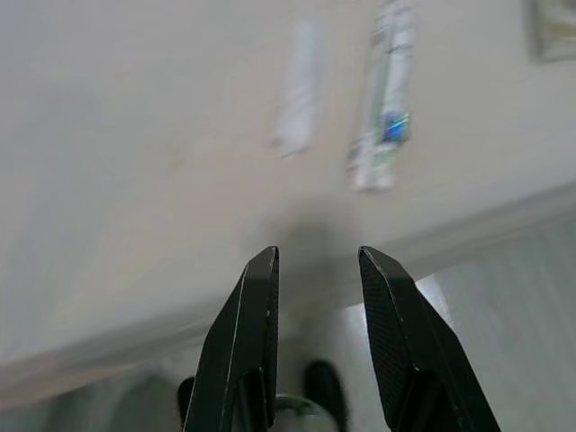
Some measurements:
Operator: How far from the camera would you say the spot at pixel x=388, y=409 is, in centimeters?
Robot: The camera is 7.9 cm from the spot at pixel x=388, y=409.
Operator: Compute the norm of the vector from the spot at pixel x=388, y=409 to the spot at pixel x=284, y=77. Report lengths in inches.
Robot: 10.5 in or so.
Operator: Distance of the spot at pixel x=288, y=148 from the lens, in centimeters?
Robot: The spot at pixel x=288, y=148 sits about 28.8 cm away.
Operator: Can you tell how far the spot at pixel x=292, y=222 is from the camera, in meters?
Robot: Approximately 0.281 m.
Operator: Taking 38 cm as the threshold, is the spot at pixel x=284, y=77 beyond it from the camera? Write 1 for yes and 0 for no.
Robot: 0
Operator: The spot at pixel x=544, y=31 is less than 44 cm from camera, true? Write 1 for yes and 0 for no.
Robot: 1
